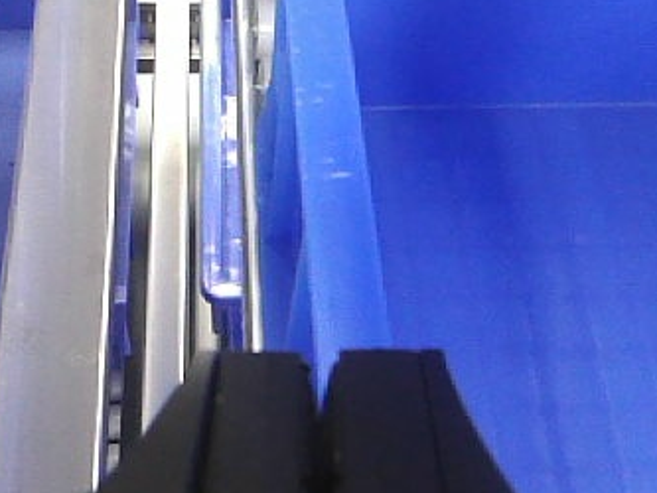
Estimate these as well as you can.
Operator: Which has the lower depth value, the open blue crate @ (640, 202) or point (490, 460)?
Robot: point (490, 460)
Operator: Which has the lower depth value, point (316, 75) or point (393, 249)?
Robot: point (316, 75)
Operator: Which has the lower depth value, point (397, 261) or point (362, 422)?
Robot: point (362, 422)
Operator: How far is it from point (393, 249) over to the open blue crate @ (640, 202)? Report lengths in cm.
Robot: 10.9
Operator: Distance of point (529, 148) from the lens? Report lengths in cm.
Robot: 42.3
Operator: Let me check the distance from point (397, 261) to point (529, 148). Report lengths in cm.
Robot: 8.5
